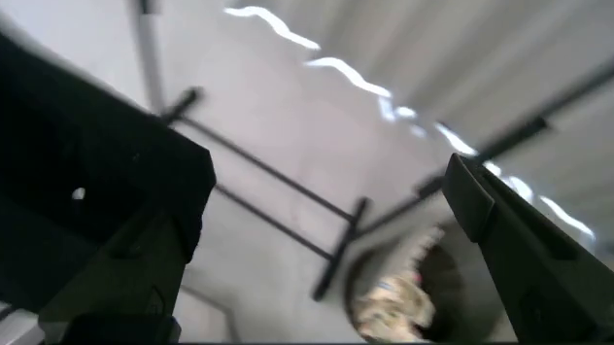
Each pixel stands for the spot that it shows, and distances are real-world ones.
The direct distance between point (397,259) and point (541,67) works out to 87.1 cm.
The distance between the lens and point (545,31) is 94.7 cm.
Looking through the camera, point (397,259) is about 66.0 cm away.
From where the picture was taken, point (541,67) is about 103.3 cm away.
